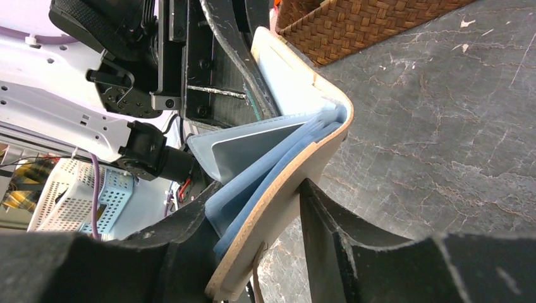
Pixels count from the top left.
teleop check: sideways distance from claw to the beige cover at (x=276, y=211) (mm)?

Right by 6 mm.

